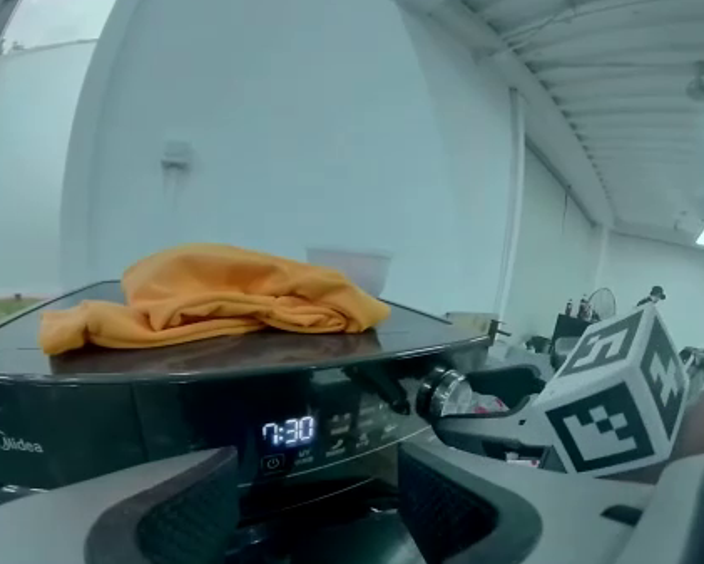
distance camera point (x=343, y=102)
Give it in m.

The camera is 0.938 meters from point (x=343, y=102).

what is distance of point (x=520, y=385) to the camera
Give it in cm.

22.6 centimeters or so.

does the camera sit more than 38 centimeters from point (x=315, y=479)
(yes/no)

No.

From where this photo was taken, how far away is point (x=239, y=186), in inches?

Depth: 31.5 inches.

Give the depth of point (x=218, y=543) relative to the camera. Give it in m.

Depth: 0.050 meters.

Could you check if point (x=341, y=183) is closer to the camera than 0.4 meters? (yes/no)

No.

